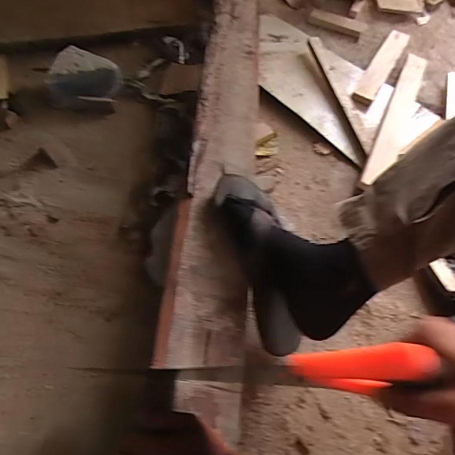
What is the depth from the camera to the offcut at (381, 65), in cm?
95.9
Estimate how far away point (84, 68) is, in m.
0.778
